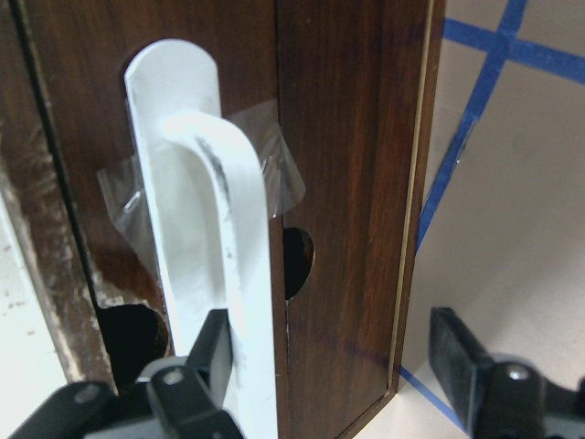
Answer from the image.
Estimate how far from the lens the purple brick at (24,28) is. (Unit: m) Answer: not in the image
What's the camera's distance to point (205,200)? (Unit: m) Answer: 0.14 m
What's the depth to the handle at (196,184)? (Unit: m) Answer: 0.14 m
